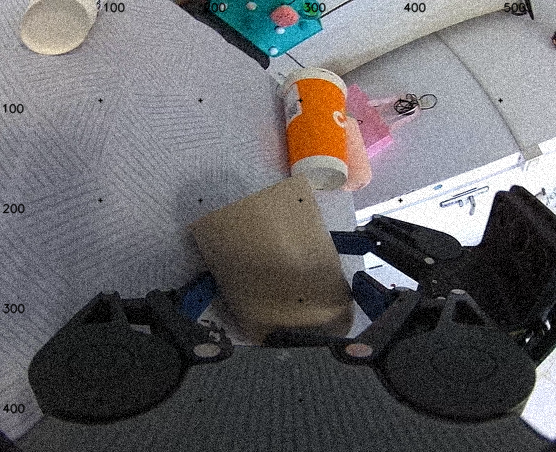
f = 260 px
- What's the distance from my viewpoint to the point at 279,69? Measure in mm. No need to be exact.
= 999
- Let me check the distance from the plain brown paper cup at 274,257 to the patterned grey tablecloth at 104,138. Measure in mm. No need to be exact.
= 114
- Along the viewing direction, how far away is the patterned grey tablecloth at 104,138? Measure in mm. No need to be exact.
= 115
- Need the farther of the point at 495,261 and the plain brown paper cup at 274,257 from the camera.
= point at 495,261
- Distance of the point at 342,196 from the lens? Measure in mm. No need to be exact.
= 371
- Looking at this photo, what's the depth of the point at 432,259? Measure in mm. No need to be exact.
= 153
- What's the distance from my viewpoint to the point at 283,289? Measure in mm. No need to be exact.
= 119
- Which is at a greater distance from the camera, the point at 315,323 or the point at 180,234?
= point at 180,234
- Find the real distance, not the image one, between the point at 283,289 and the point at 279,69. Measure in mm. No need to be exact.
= 1102
